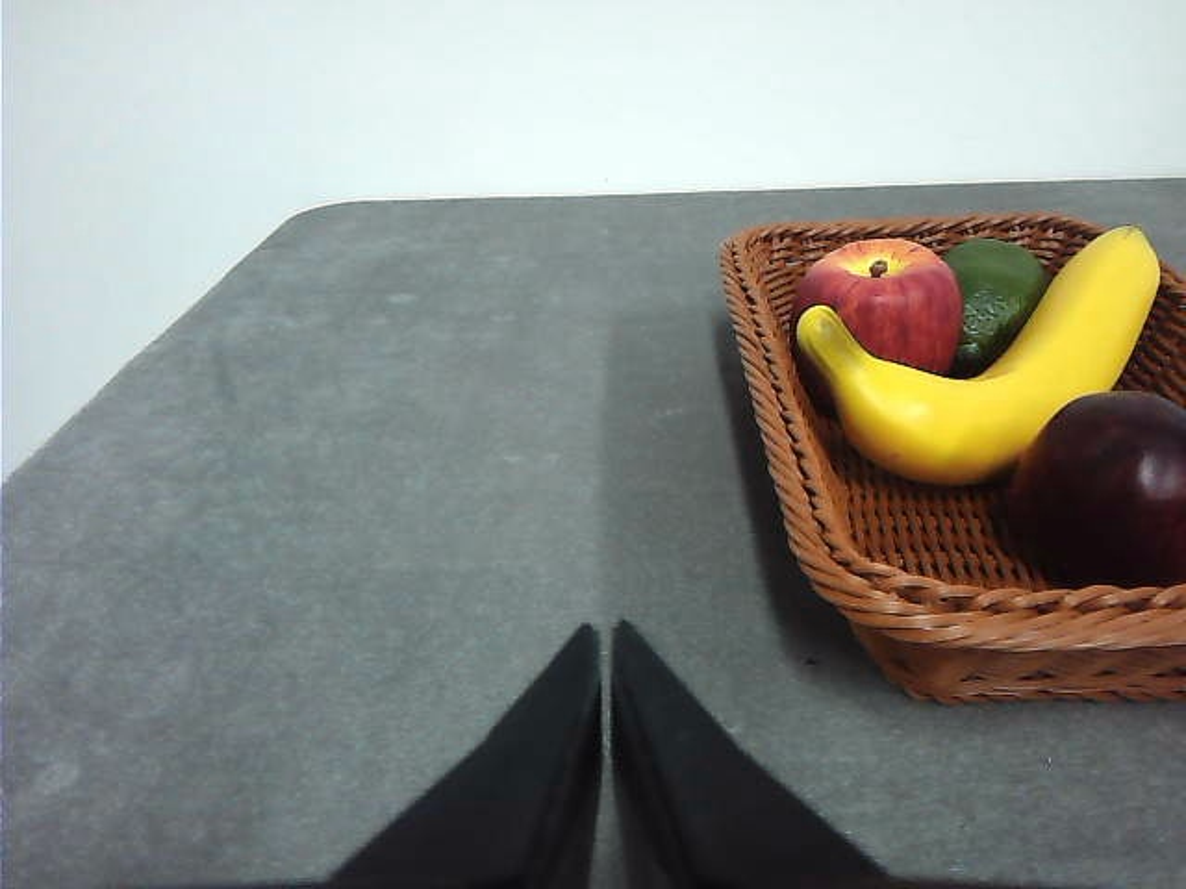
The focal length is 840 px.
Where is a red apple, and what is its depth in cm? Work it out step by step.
Location: (895, 295)
Endpoints: (807, 270), (962, 321)
Size in the image = √((962 - 807)² + (321 - 270)²) = 163 px
Physical size ≈ 6.5 cm
Distance = focal length · physical size / size in the image = 840 · 6.5 / 163 = 33.5 cm
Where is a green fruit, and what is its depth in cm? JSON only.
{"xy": [1003, 278], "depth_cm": 36.9}
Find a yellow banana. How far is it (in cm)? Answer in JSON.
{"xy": [936, 430], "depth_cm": 29.7}
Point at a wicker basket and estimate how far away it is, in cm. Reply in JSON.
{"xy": [957, 619], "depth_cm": 20.7}
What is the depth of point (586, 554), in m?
0.320
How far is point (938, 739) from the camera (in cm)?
24.5
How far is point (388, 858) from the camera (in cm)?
7.0
